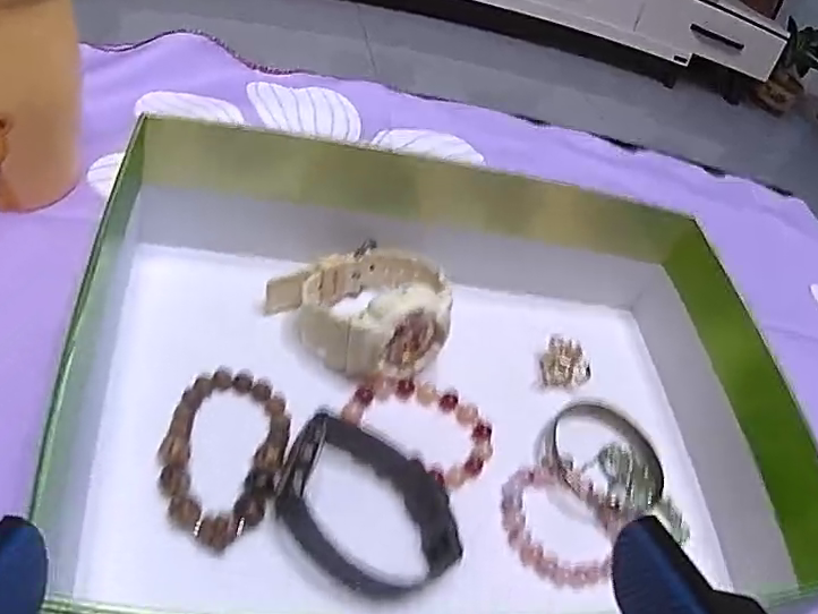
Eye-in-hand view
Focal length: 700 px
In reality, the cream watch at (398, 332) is 8 centimeters wide.
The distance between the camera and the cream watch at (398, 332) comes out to 28 centimeters.
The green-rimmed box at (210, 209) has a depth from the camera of 31 centimeters.
